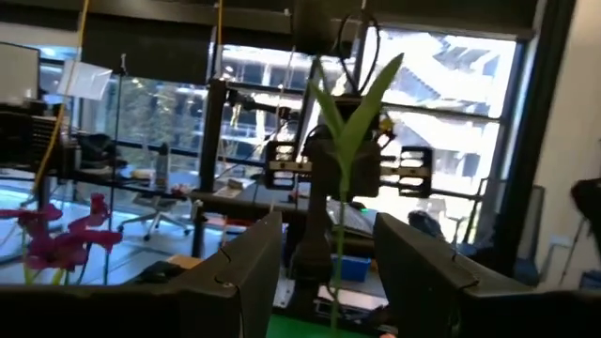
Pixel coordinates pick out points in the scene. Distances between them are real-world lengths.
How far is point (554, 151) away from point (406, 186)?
3.541 m

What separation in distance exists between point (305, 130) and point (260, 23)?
269.3cm

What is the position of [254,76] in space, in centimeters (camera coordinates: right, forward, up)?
(-54.8, 343.1, 108.0)

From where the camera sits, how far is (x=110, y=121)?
11.536 ft

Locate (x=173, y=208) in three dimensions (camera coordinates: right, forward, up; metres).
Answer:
(-1.427, 3.322, -0.403)

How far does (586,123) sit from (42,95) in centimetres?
548.0

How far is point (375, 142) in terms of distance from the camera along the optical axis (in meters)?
0.332

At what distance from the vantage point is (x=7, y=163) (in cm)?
195.4

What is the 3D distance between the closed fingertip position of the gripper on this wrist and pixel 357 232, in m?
0.959

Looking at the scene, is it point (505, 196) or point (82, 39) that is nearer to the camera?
point (505, 196)

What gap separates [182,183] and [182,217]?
1469mm

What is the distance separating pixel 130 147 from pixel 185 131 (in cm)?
67.5

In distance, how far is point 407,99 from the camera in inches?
129.89

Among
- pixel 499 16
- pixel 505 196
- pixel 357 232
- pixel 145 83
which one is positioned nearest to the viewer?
pixel 505 196

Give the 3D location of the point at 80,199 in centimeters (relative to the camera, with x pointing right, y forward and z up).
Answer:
(-259.7, 350.4, -31.8)

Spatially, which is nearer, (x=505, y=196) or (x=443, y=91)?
(x=505, y=196)

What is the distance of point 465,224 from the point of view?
9.780 feet

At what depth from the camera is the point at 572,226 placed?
2.953 metres

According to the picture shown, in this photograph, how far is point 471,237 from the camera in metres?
2.766

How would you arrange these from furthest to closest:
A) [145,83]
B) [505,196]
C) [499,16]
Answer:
[145,83] → [499,16] → [505,196]

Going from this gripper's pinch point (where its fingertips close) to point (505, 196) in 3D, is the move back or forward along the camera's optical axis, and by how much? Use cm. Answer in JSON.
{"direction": "forward", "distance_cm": 44.6}

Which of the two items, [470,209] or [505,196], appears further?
[470,209]

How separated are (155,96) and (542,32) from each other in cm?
369.1

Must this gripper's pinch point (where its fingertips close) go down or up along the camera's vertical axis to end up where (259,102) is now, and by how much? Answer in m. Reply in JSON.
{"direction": "up", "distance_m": 0.291}

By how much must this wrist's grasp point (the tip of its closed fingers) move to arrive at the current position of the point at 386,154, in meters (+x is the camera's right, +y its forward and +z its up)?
(0.077, 0.211, 0.038)

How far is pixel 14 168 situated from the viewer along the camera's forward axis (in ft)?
6.408

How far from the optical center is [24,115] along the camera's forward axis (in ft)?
6.223
